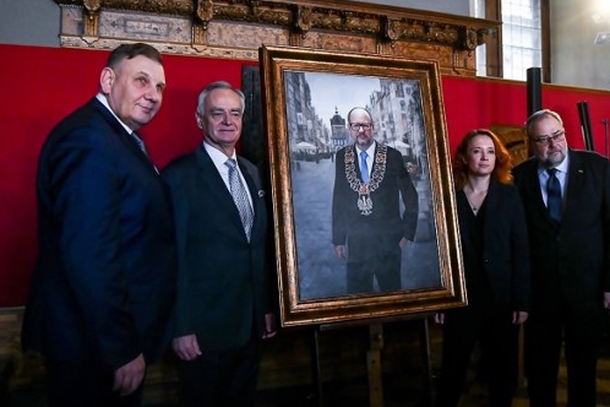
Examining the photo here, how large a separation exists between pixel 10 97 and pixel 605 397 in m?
4.33

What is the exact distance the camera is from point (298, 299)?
2.01 metres

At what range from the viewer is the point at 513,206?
7.66ft

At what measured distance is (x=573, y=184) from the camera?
232 cm

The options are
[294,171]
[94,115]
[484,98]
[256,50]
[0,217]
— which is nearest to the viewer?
[94,115]

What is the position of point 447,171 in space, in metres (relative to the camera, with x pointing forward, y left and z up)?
(2.30, -0.64, 0.15)

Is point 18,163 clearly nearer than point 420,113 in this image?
No

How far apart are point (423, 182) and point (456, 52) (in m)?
2.69

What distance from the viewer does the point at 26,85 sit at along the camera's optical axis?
337 cm

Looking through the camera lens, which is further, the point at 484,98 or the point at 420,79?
the point at 484,98

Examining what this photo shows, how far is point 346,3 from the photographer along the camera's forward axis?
13.4ft

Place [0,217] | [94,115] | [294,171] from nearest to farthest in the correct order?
1. [94,115]
2. [294,171]
3. [0,217]

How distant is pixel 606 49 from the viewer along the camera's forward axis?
6212 millimetres

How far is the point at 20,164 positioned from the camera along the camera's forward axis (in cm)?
331

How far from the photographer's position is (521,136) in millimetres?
4796

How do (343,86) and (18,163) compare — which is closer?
(343,86)

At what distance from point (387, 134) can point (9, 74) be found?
2.52 metres

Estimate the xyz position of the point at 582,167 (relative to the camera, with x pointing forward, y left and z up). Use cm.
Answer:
(234, -128, 17)

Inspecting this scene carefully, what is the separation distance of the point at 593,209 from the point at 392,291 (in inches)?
40.0

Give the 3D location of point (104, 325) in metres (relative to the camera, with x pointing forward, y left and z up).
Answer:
(1.38, 0.52, -0.32)

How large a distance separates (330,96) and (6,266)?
7.77 ft

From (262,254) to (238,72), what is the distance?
7.12ft

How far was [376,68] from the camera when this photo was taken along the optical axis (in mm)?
2306
